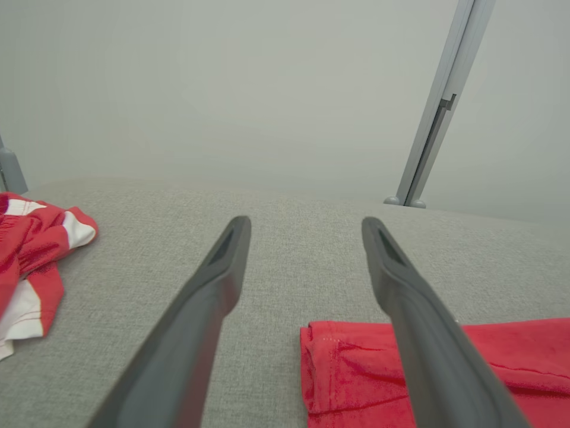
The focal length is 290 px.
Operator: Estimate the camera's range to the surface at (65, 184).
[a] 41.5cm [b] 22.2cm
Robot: a
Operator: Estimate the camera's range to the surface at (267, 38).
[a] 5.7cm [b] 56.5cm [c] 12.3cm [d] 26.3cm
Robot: b
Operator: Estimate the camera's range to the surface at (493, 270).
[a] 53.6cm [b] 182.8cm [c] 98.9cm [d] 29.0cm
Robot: d
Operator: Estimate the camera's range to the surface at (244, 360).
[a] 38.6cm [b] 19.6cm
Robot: b
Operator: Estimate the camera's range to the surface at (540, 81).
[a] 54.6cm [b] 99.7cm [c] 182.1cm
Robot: a
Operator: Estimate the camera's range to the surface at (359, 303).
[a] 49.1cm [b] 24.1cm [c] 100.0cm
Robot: b
